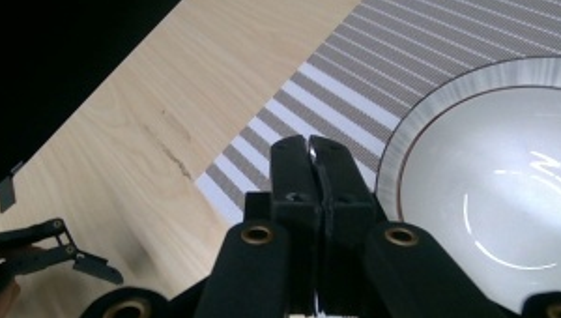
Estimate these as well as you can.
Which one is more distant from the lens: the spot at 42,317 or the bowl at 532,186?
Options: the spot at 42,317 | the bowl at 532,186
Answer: the spot at 42,317
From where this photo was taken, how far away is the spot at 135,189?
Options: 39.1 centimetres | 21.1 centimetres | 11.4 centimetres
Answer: 39.1 centimetres
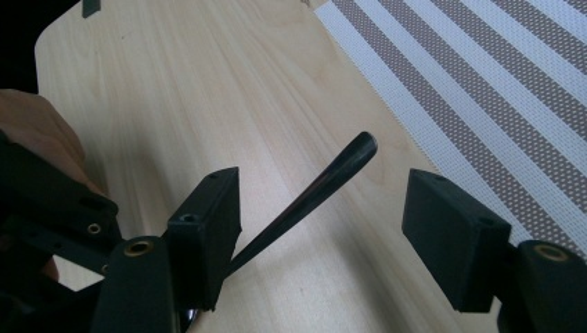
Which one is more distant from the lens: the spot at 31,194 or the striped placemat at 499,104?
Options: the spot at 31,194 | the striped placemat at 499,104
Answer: the striped placemat at 499,104
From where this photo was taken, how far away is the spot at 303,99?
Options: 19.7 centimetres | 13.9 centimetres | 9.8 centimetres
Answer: 19.7 centimetres
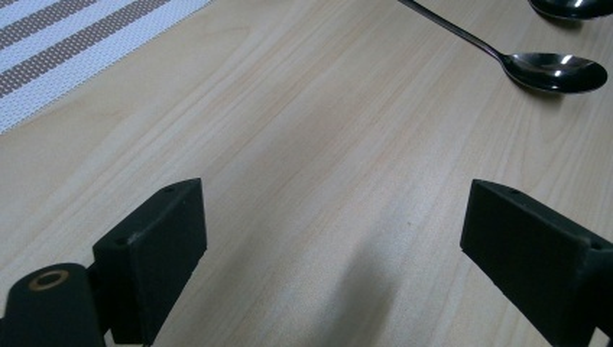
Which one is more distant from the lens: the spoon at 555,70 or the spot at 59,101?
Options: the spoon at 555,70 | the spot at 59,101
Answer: the spoon at 555,70
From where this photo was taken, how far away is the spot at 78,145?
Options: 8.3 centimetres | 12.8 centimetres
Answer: 12.8 centimetres
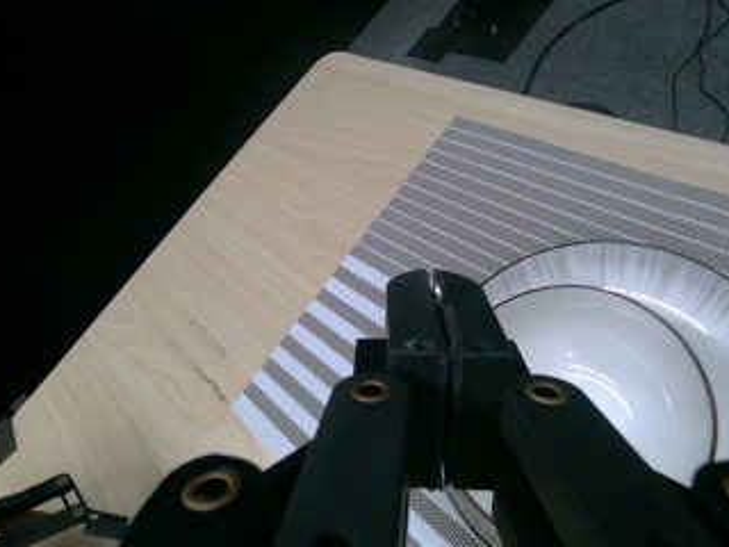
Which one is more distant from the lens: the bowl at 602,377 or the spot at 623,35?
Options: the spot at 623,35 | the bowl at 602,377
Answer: the spot at 623,35
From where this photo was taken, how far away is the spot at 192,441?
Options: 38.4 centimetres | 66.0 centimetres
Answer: 38.4 centimetres
